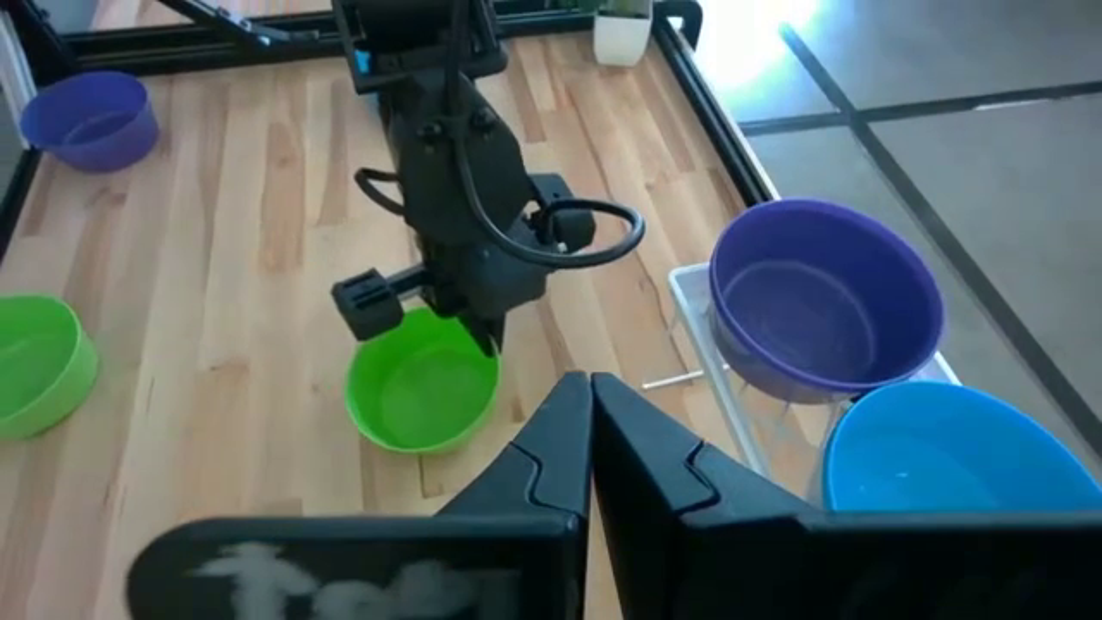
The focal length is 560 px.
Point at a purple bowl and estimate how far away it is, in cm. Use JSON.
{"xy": [90, 123], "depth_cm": 61.2}
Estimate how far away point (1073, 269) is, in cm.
163.8
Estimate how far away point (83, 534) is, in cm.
39.6
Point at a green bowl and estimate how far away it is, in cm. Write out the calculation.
Position in the image: (47, 352)
Edge pixels: (49, 298), (49, 427)
Apparent size = 427 - 298 = 129 px
Actual size ≈ 10.6 cm
Distance = focal length · actual size / apparent size = 560 · 10.6 / 129 = 46.0 cm
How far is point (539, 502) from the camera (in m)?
0.061
